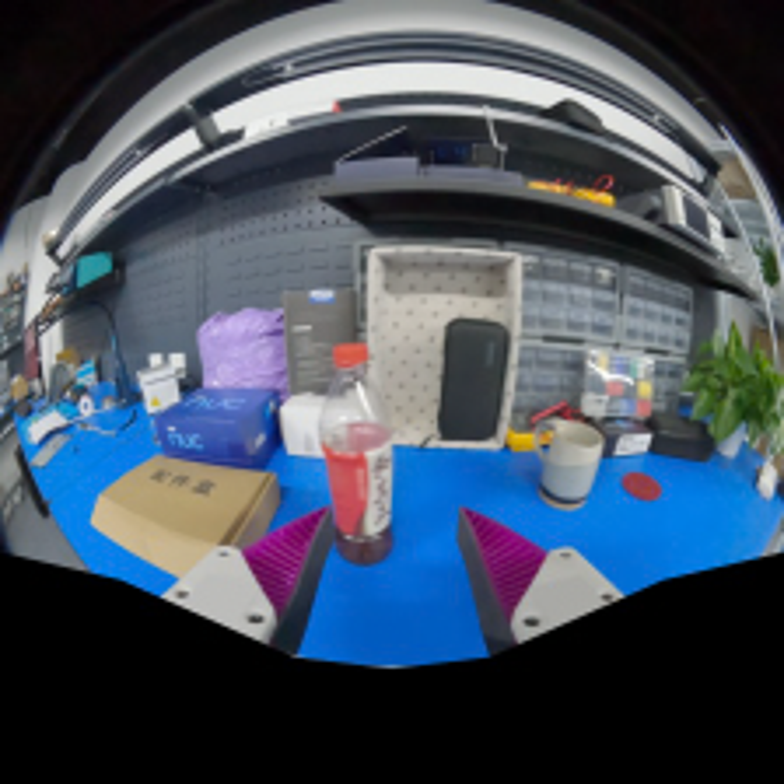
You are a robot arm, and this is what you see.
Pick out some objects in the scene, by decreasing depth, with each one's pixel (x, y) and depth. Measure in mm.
- white box: [159, 386]; 693 mm
- purple plastic bag: [243, 348]; 564 mm
- dark gray box: [316, 320]; 538 mm
- black case: [470, 404]; 519 mm
- white box: [299, 418]; 507 mm
- blue box: [239, 428]; 408 mm
- gray mug: [572, 463]; 341 mm
- brown cardboard box: [169, 512]; 249 mm
- plastic bottle: [355, 432]; 240 mm

